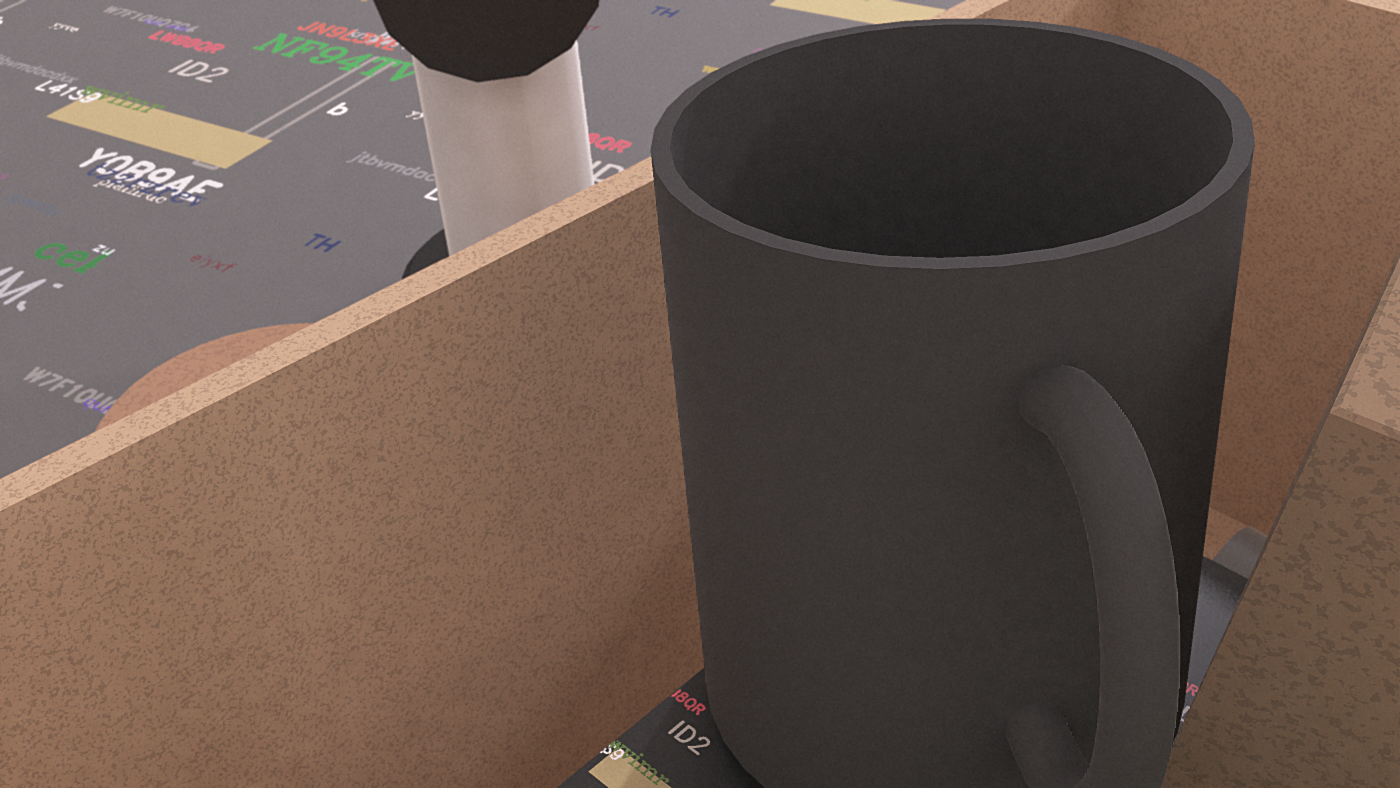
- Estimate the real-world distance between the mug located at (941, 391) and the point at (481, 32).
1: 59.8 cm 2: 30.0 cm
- 2
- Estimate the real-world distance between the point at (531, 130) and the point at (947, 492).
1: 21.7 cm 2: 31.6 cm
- 2
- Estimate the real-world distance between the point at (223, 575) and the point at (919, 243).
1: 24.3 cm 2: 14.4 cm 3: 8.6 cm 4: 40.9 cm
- 2
